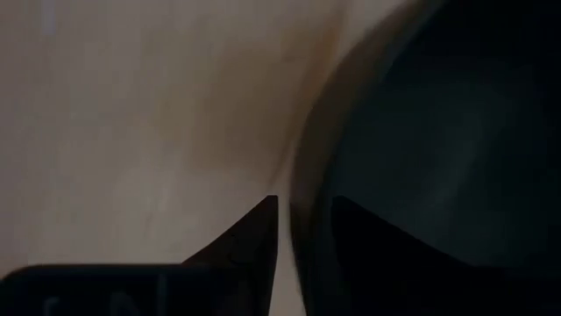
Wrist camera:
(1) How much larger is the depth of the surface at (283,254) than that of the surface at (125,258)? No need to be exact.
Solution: 0.02 m.
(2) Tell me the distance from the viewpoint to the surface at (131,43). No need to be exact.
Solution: 0.11 m.
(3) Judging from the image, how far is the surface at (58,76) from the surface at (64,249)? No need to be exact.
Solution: 0.08 m.
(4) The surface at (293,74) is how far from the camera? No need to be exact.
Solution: 0.13 m.
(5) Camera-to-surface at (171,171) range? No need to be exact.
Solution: 0.13 m.
